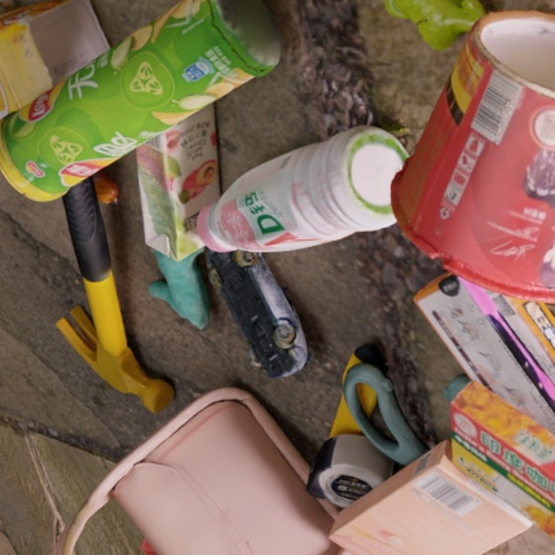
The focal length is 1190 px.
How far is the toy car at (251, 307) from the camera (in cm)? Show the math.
Endpoints: (230, 252), (294, 375)
True size ≈ 10.9 cm
Apparent size = sqrt((294 - 230)^2 + (375 - 252)^2) = 139 px
Distance = focal length * true size / apparent size = 1190 * 10.9 / 139 = 93.3 cm
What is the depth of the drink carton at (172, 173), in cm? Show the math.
Endpoints: (174, 125), (186, 258)
True size ≈ 10.2 cm
Apparent size = sqrt((186 - 174)^2 + (258 - 125)^2) = 134 px
Distance = focal length * true size / apparent size = 1190 * 10.2 / 134 = 90.6 cm
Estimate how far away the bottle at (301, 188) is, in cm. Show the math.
Endpoints: (196, 220), (404, 164)
True size ≈ 15.0 cm
Apparent size = sqrt((404 - 196)^2 + (220 - 164)^2) = 215 px
Distance = focal length * true size / apparent size = 1190 * 15.0 / 215 = 83.0 cm
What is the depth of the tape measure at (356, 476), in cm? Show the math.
Endpoints: (367, 439), (315, 497)
True size ≈ 6.1 cm
Apparent size = sqrt((367 - 315)^2 + (497 - 439)^2) = 78 px
Distance = focal length * true size / apparent size = 1190 * 6.1 / 78 = 93.1 cm
